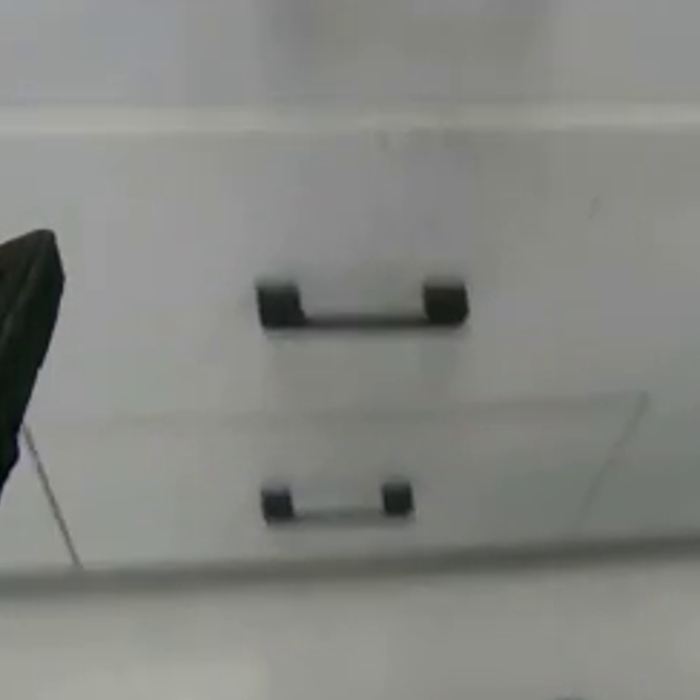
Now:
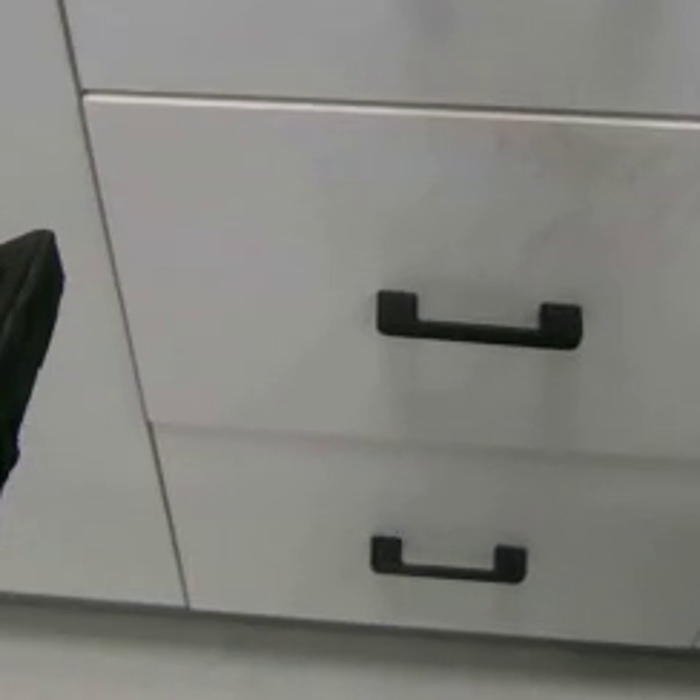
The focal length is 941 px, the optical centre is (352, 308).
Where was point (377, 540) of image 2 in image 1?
[267, 494]
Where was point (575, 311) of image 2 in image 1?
[460, 291]
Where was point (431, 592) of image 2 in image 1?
[321, 530]
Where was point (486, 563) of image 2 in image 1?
[374, 501]
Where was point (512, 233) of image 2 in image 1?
[393, 224]
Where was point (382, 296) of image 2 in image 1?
[262, 290]
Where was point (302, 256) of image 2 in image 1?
[175, 259]
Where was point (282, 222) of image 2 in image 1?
[151, 229]
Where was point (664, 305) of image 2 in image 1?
[543, 275]
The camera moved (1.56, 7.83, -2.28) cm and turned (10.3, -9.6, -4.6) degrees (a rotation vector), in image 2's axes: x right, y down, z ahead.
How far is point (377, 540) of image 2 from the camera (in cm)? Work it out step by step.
Match in image 1: (267, 494)
Lens distortion: small
Without the rotation = (267, 494) rotated by (-10.3, 9.6, 4.6) degrees = (403, 676)
Disparity in y = 676 - 540 = 136 px
Pixels from centre = 676 - 308 = 368 px
Depth = (focal length * move down - pixels from centre * move ahead) / disparity = (941 * 7.83 - 368 * (-2.28)) / 136 = (7368.03 - (-839.04)) / 136 = 8207.07 / 136 = 60.3 cm
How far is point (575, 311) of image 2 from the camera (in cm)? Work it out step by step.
Match in image 1: (460, 291)
Lens distortion: small
Without the rotation = (460, 291) rotated by (-10.3, 9.6, 4.6) degrees = (622, 480)
Disparity in y = 480 - 311 = 169 px
Pixels from centre = 480 - 308 = 172 px
Depth = (focal length * move down - pixels from centre * move ahead) / disparity = (941 * 7.83 - 172 * (-2.28)) / 169 = (7368.03 - (-392.16)) / 169 = 7760.19 / 169 = 45.9 cm
